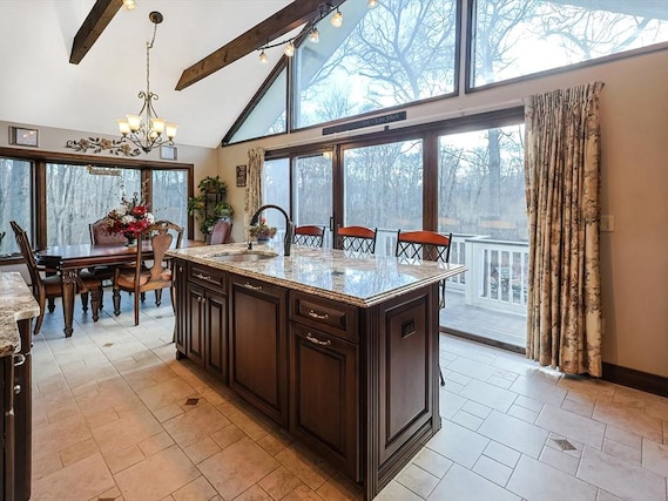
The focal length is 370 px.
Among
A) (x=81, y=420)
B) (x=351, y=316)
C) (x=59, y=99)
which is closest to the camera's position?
(x=351, y=316)

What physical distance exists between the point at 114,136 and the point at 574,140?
611 cm

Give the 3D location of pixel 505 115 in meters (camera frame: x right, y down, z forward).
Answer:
(1.55, -1.22, 3.39)

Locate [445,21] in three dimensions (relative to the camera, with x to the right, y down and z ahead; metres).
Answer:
(1.14, -2.35, 3.82)

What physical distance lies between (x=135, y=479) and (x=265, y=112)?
5484mm

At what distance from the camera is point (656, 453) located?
6.63ft

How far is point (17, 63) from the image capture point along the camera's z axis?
416 cm

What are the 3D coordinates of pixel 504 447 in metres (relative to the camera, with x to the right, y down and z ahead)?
(0.93, 1.09, 2.06)

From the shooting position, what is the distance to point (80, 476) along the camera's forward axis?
1.75m

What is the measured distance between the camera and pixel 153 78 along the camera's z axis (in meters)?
5.12

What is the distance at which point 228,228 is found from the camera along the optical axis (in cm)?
571

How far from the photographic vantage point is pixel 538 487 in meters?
1.77

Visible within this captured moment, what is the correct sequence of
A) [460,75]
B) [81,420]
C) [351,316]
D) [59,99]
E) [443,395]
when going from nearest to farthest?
1. [351,316]
2. [81,420]
3. [443,395]
4. [460,75]
5. [59,99]

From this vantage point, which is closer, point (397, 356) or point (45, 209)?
point (397, 356)

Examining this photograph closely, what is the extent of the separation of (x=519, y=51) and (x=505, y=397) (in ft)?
9.61

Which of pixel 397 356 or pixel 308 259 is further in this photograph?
pixel 308 259

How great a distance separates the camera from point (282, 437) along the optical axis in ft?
6.89

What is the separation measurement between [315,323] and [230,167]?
5.64m

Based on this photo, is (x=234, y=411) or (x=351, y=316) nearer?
(x=351, y=316)

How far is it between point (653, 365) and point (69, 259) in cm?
510

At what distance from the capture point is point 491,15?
3.52m

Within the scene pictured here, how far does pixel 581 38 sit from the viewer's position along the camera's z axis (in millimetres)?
3014

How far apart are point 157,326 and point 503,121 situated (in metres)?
4.04
